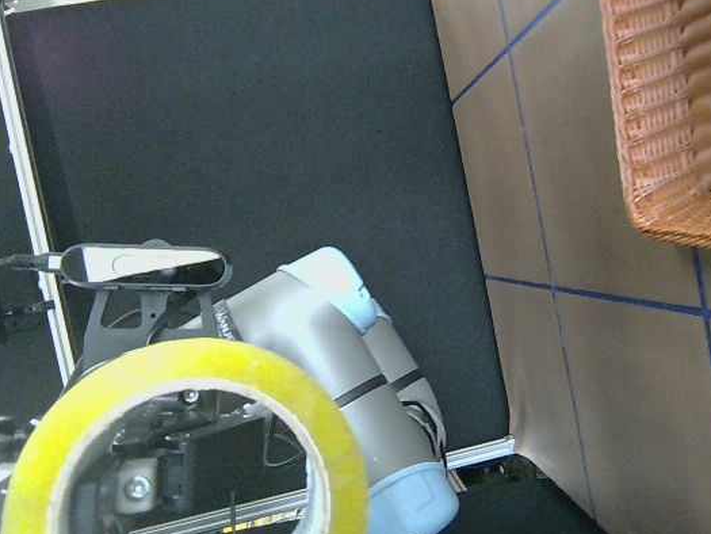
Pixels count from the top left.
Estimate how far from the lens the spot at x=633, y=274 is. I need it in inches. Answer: 30.0 inches.
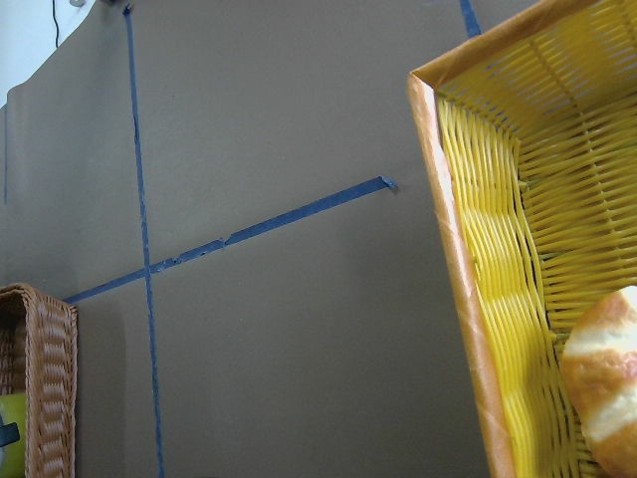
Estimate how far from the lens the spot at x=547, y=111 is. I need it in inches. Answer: 10.7 inches.
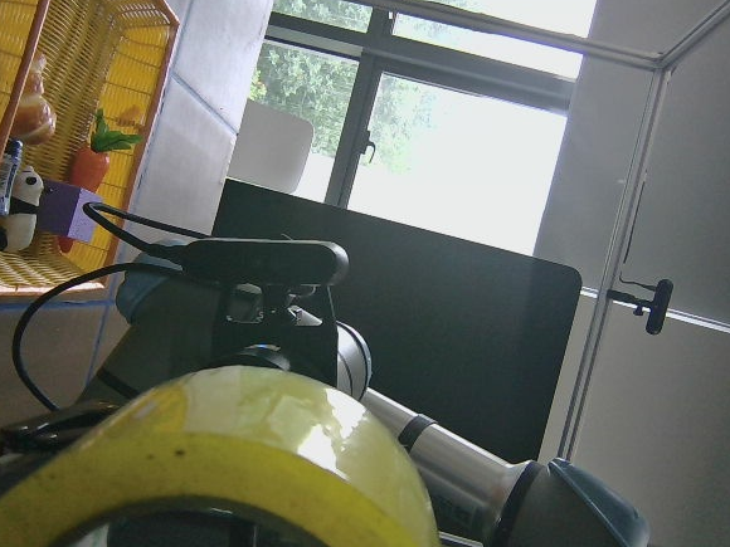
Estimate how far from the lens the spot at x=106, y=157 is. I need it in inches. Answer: 31.5 inches.
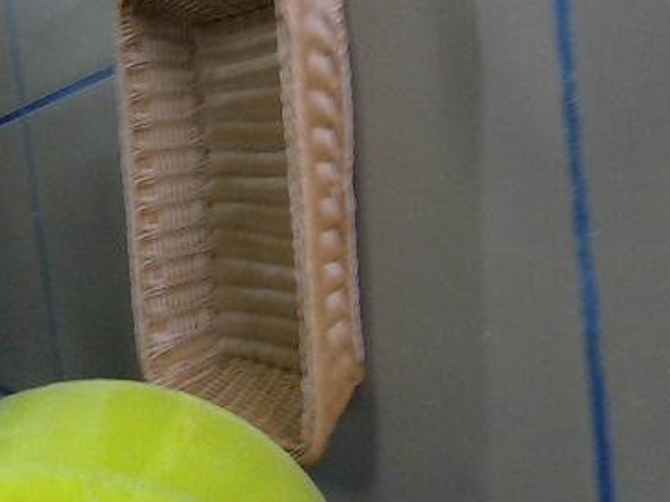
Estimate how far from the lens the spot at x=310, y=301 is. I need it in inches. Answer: 20.3 inches.
